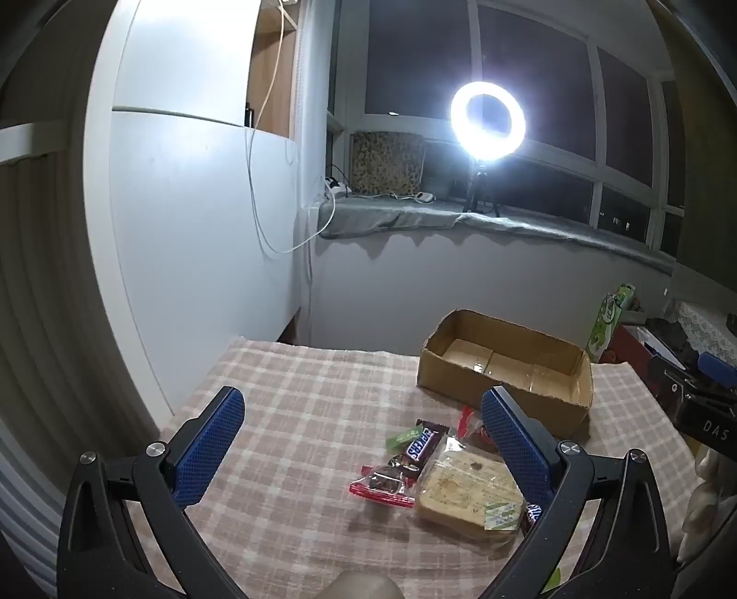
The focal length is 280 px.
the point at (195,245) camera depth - 35.9 cm
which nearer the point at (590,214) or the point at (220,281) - the point at (220,281)
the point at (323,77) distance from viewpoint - 78.0 cm
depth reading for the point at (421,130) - 124.9 cm
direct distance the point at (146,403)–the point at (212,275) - 23.1 cm
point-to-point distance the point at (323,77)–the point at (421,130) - 65.3 cm
